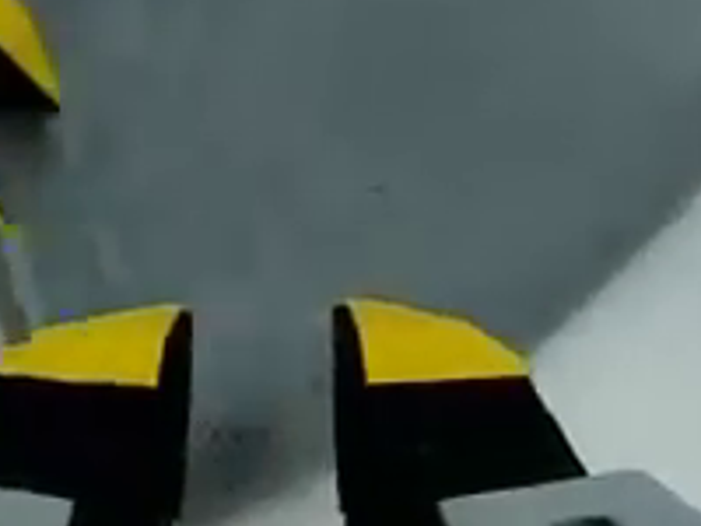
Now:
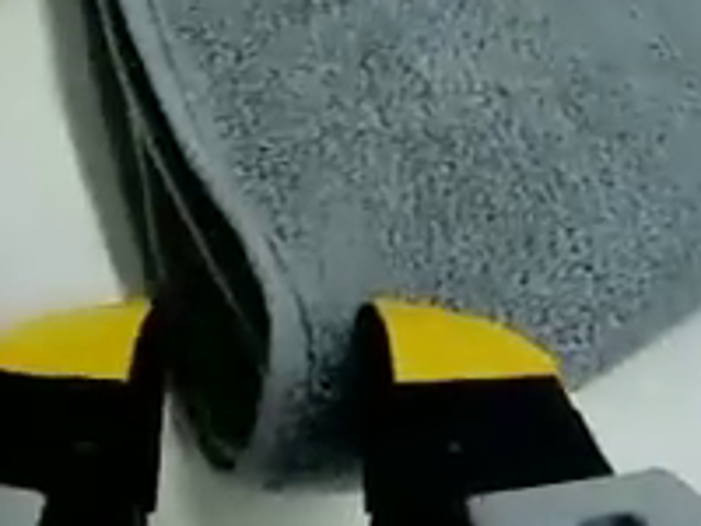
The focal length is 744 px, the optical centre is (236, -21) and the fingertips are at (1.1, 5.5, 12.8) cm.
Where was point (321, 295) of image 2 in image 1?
[226, 403]
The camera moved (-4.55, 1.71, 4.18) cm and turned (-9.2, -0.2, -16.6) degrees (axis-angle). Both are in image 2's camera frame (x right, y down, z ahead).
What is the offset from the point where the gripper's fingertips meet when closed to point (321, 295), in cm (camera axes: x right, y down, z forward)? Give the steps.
Same point in image 1: (226, 403)
Lens distortion: too large to triangulate
Estimated depth ≈ 11.6 cm
Right of the camera ≈ 1.4 cm
Down from the camera ≈ 5.3 cm
From the fingertips = (right, down, depth) - fingertips = (1.4, 5.3, 11.6) - (1.1, 5.5, 12.8) = (0.3, -0.2, -1.2) cm
Between the fingers? yes
